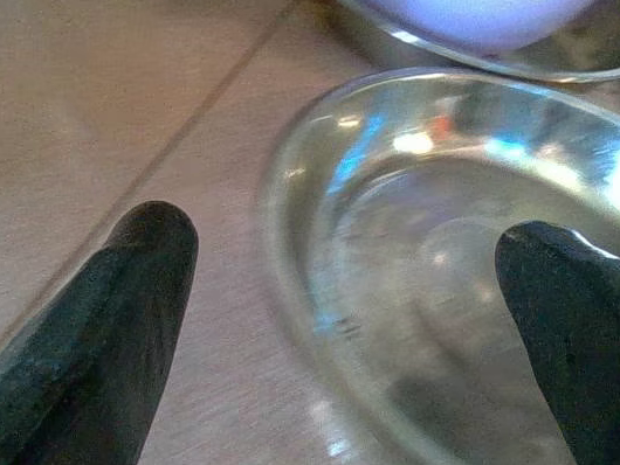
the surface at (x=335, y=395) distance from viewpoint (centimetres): 11
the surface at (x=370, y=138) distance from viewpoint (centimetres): 18
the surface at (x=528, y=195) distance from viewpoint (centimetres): 18
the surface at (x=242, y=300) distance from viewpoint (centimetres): 14
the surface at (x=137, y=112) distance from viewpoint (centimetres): 19
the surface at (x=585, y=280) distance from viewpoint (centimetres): 7
